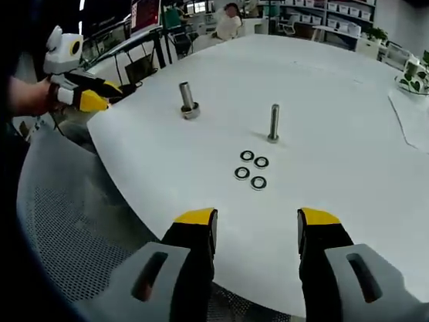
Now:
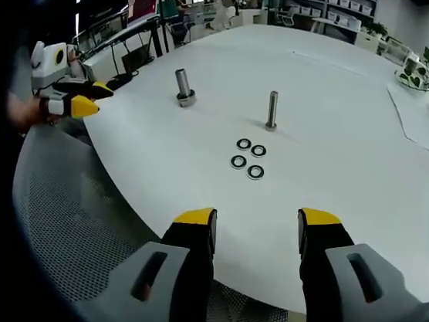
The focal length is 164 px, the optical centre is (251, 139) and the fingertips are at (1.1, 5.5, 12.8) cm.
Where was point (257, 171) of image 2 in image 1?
[260, 182]
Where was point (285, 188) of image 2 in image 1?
[287, 198]
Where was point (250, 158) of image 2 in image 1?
[253, 170]
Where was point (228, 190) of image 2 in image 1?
[232, 200]
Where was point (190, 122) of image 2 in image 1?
[193, 134]
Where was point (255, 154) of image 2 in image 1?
[257, 166]
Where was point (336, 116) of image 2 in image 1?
[337, 125]
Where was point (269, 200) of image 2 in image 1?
[271, 209]
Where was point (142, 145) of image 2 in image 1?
[147, 156]
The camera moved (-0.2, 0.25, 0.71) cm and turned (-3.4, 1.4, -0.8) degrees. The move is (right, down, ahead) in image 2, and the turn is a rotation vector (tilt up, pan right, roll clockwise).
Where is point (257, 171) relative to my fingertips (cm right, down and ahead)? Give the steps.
Match in image 1: (260, 182)
Lens distortion: small
With the camera's turn undone = (260, 182) rotated by (3.4, -1.4, 0.8) degrees = (255, 172)
Parallax in x = 255 - 257 = -2 px, too small to triangulate
Depth by eye ~ 19.0 cm
Right of the camera ~ 0.7 cm
Down from the camera ~ 3.9 cm
From the fingertips = (right, down, depth) - fingertips = (0.7, 3.9, 19.0) - (1.1, 5.5, 12.8) = (-0.4, -1.6, 6.2) cm
Between the fingers? no
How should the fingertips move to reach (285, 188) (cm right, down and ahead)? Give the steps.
Match in image 1: (287, 198)
Lens distortion: small
With the camera's turn undone = (287, 198) rotated by (3.4, -1.4, 0.8) degrees = (281, 187)
Parallax in x = 281 - 285 = -4 px, too small to triangulate
Depth by eye ~ 17.4 cm
Right of the camera ~ 3.8 cm
Down from the camera ~ 5.6 cm
From the fingertips = (right, down, depth) - fingertips = (3.8, 5.6, 17.4) - (1.1, 5.5, 12.8) = (2.7, 0.1, 4.6) cm
Between the fingers? no
